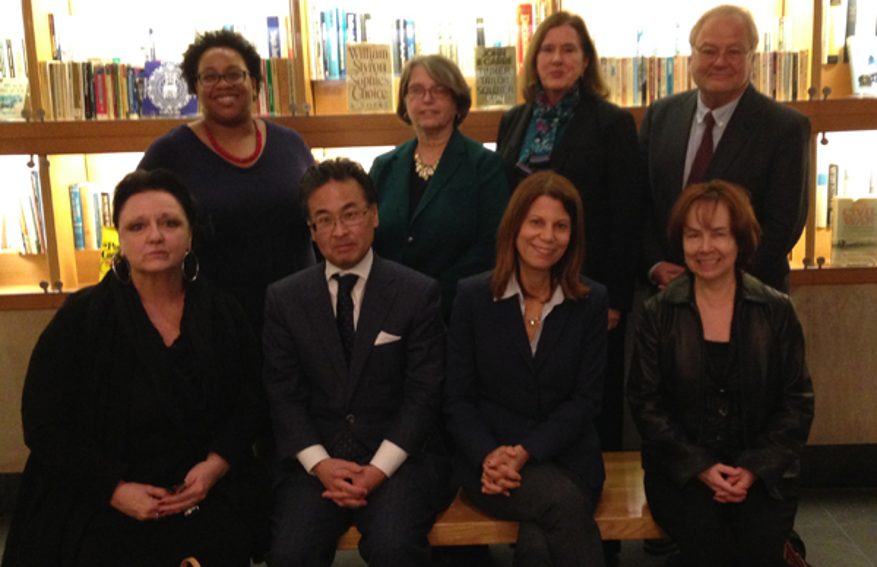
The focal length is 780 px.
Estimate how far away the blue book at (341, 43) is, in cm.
345.1
